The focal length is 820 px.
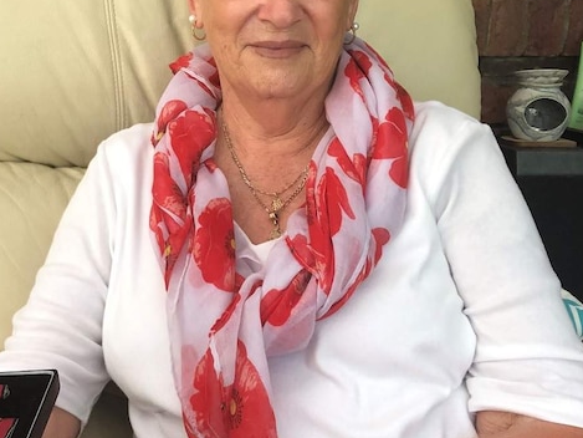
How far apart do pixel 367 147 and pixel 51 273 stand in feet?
1.25

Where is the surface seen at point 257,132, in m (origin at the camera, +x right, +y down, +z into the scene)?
(-0.04, -0.10, 0.99)

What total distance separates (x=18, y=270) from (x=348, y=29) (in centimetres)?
52

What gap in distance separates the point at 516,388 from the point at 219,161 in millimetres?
417

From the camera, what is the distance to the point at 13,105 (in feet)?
3.49

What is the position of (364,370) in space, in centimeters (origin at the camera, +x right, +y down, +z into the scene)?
(7, 16, 87)

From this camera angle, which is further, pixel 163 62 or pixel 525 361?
pixel 163 62

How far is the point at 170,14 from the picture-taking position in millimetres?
1150

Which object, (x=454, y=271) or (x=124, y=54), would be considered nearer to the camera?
(x=454, y=271)

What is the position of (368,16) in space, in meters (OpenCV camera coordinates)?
(0.11, -0.29, 1.19)

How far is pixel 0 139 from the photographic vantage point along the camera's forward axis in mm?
1081

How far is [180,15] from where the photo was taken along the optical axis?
45.5 inches

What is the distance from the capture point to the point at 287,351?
2.79 feet

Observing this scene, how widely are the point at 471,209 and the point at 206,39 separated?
0.37 meters

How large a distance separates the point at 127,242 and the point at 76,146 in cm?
27

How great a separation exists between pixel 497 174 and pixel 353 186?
0.54 feet

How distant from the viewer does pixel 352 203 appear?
33.8 inches

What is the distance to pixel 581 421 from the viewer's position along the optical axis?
82cm

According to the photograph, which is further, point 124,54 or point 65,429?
point 124,54

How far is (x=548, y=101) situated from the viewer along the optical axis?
1.84 meters

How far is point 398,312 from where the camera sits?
0.87 metres
